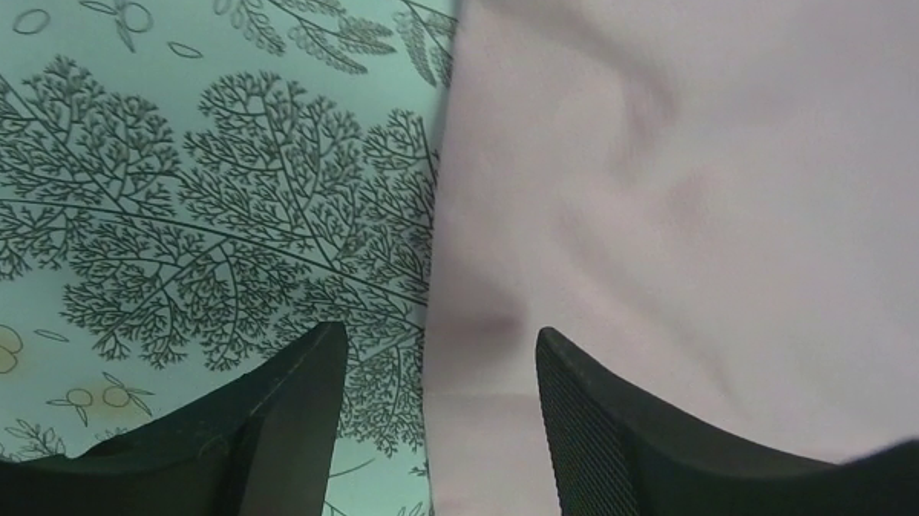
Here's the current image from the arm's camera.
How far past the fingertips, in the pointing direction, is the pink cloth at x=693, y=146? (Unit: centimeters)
4.3 centimeters.
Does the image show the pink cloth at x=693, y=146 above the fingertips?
Yes.
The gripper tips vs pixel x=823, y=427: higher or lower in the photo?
Higher.
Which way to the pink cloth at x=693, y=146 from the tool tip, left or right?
Right.
